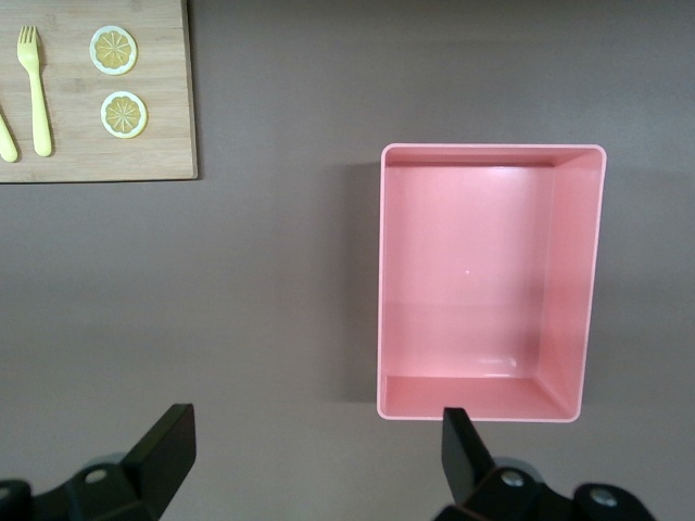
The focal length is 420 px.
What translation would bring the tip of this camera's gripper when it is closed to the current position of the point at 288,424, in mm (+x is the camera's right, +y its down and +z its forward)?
(-81, 181, 455)

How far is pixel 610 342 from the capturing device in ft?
1.913

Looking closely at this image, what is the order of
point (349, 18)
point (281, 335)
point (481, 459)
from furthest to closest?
1. point (281, 335)
2. point (349, 18)
3. point (481, 459)

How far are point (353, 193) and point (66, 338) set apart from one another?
1.530 ft

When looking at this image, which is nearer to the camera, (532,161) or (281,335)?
(532,161)

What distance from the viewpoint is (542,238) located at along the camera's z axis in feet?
1.859

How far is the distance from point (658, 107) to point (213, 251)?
0.612 m

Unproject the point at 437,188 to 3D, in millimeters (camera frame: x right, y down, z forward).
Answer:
(116, -99, 560)

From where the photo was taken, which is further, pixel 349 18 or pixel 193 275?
pixel 193 275

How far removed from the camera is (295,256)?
0.579 metres

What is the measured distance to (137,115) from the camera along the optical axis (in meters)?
0.541

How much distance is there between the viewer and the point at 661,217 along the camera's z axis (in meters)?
0.553

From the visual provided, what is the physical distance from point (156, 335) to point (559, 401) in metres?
0.554

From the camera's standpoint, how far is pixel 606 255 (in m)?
0.564

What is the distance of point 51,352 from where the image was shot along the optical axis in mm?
612

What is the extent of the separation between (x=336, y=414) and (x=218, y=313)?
0.224 meters

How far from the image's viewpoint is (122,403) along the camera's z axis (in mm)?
621

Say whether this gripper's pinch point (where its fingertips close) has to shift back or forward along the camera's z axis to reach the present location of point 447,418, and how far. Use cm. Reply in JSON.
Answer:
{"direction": "back", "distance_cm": 2.4}

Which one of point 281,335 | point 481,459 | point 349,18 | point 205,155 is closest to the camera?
point 481,459

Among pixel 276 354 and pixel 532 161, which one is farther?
pixel 276 354

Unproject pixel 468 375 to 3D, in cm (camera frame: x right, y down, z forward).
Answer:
(16.9, 16.1, 60.0)

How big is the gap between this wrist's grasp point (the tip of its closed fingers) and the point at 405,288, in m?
0.429

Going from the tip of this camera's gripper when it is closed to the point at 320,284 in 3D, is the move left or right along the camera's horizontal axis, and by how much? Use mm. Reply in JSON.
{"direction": "left", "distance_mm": 30}

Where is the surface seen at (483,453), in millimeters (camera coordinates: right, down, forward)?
(37, 54, 117)

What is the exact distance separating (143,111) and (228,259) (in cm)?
22.0

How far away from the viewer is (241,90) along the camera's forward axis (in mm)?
545

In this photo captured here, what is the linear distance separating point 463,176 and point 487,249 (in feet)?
0.340
